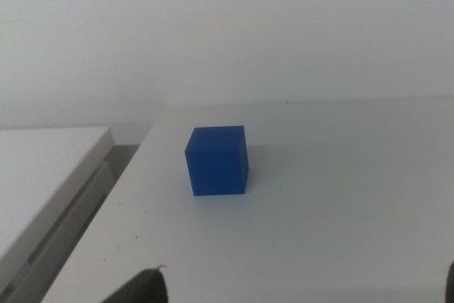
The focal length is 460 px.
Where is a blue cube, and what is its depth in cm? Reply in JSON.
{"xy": [216, 146], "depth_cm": 41.1}
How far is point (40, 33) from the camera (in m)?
0.574
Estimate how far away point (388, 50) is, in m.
0.576
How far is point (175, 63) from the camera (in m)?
0.593
